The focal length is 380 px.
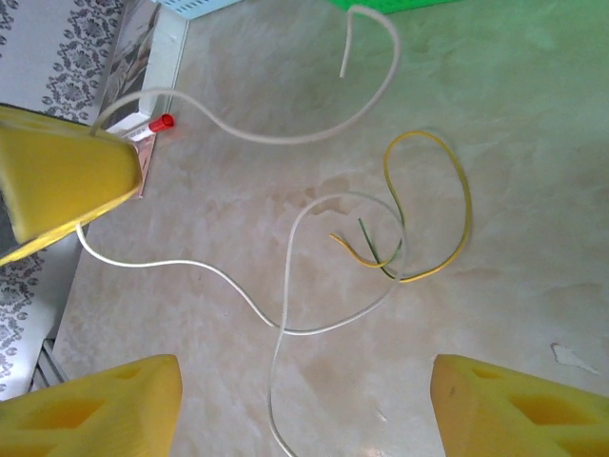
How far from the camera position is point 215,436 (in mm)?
278

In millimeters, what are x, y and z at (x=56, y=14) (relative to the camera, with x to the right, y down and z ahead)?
(-409, -358, 610)

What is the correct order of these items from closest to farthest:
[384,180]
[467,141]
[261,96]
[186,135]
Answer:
[467,141]
[384,180]
[261,96]
[186,135]

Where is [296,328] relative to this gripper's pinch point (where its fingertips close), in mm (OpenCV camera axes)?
(-6, 29, 155)

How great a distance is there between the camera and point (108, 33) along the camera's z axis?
2.179 ft

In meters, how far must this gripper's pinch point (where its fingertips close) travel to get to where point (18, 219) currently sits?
0.093

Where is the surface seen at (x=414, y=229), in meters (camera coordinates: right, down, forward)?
(0.060, -0.001, 0.205)

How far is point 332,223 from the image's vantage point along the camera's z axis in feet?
0.812

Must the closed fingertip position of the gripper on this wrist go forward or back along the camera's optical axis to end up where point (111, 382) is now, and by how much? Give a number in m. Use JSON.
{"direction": "back", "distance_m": 0.019}

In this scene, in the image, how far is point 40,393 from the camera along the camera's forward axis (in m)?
0.070

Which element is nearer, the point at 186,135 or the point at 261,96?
the point at 261,96

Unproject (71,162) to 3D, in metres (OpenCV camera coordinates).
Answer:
(-0.071, -0.021, 0.113)

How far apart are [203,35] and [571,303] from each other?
485 millimetres

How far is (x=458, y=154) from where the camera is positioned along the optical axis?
19.8cm

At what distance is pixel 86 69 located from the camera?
647mm

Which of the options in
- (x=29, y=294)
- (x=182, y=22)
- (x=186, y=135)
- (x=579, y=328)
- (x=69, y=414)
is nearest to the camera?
(x=69, y=414)

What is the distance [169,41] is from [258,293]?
39.0 centimetres

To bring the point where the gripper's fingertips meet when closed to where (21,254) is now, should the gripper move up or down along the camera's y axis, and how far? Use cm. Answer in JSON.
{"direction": "up", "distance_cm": 2.8}

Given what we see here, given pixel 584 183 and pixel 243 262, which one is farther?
pixel 243 262

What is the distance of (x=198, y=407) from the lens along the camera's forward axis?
301 mm

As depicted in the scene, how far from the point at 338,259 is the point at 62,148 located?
0.163m

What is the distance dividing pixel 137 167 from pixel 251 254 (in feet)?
0.581

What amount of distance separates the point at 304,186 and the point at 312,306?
0.088m

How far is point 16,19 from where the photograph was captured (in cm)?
57.7

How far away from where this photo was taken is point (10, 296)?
607 millimetres

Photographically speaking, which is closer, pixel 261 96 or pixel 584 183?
pixel 584 183

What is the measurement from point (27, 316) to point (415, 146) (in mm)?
698
